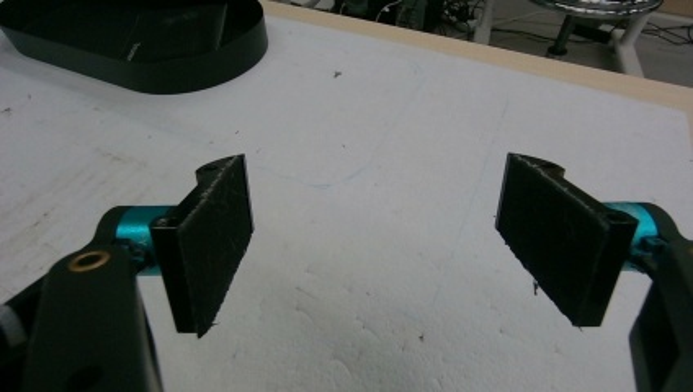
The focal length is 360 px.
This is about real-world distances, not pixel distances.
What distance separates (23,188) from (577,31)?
2.044m

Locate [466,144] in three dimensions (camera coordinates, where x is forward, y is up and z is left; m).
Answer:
(0.250, 0.037, -0.086)

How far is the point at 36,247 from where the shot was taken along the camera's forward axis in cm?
20.3

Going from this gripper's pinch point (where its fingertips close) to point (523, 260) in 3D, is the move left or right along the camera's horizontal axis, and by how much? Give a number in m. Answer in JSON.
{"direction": "right", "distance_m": 0.041}

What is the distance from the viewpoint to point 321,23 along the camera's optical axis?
1.261 feet

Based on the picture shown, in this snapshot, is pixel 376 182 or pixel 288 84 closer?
pixel 376 182

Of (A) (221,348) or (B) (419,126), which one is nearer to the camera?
(A) (221,348)

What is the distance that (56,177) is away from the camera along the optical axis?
240 millimetres

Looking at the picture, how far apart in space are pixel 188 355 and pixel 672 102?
0.380 metres

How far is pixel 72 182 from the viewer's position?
23.6 cm

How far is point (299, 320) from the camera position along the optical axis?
0.171 meters

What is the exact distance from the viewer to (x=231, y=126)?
10.64 inches

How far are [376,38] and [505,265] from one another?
263 millimetres

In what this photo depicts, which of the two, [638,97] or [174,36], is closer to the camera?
[638,97]

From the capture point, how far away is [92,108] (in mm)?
291

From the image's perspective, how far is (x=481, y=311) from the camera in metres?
0.171

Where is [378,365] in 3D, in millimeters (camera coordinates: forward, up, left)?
(157, -75, -15)

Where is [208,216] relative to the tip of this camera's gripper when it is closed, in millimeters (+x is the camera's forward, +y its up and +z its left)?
(-25, 3, 43)

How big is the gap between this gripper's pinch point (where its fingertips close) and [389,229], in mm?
94

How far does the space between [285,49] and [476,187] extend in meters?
0.232

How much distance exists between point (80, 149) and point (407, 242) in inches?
9.61

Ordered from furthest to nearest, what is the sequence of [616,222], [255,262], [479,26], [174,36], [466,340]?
[479,26], [174,36], [255,262], [466,340], [616,222]

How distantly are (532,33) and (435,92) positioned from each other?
1.750 metres

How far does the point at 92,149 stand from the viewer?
0.846ft

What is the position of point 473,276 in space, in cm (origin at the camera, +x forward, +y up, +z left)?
(18.4, -4.1, -6.6)

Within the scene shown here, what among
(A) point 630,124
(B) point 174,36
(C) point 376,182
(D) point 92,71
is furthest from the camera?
(B) point 174,36

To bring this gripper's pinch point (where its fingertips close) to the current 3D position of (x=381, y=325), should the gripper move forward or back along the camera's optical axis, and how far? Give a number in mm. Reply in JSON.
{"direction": "forward", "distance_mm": 56}
